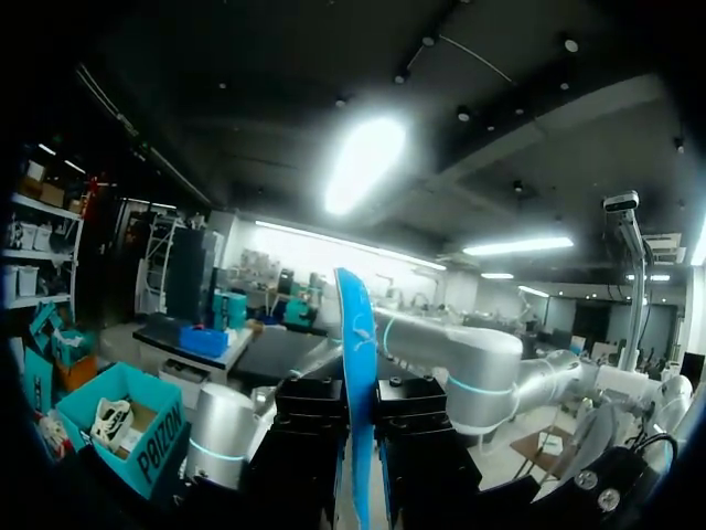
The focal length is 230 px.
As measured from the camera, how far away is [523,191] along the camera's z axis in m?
2.957

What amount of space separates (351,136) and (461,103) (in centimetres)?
139.2

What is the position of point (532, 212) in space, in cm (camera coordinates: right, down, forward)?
(327.6, -113.4, 344.8)

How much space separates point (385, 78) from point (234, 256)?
5.717m

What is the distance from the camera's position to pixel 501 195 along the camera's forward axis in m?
3.200

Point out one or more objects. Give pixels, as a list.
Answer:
- insole [355, 332]

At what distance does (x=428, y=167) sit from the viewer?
2.843 m

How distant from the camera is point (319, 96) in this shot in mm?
2011

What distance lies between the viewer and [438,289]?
5.744 metres

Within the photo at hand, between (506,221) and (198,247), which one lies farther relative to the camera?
(506,221)

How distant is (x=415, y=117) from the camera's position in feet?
6.978

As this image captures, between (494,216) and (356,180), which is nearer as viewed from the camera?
(356,180)

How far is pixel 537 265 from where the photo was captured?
197.11 inches

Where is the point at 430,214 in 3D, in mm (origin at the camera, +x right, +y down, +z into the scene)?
(1470, -1192, 4596)

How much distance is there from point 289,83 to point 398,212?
3.554 meters

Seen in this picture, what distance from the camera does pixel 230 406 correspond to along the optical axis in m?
0.273

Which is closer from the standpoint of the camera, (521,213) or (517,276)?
(521,213)

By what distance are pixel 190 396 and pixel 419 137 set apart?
3.453m
